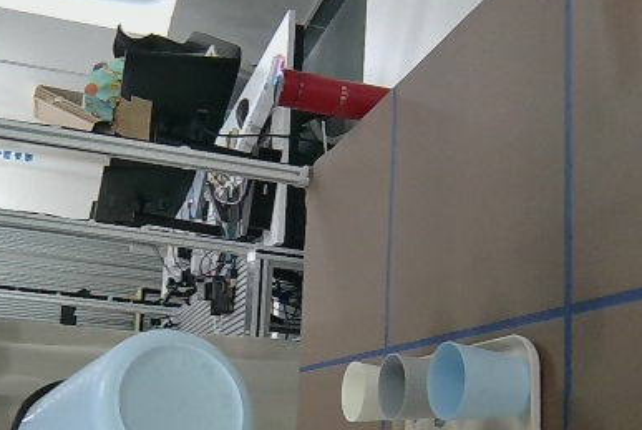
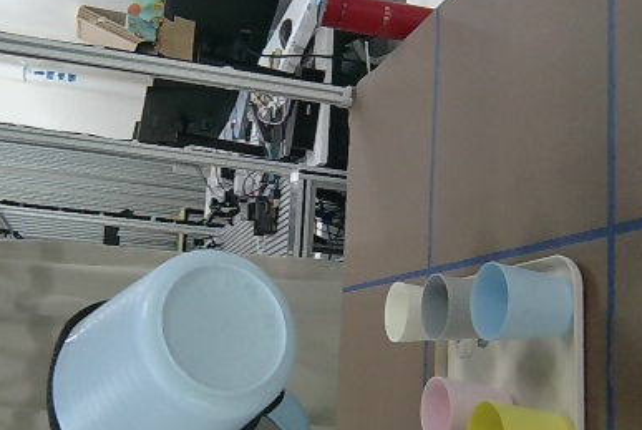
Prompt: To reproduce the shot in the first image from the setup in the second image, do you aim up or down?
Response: Up

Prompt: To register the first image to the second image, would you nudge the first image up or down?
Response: Up

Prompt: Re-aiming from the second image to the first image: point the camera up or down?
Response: Up

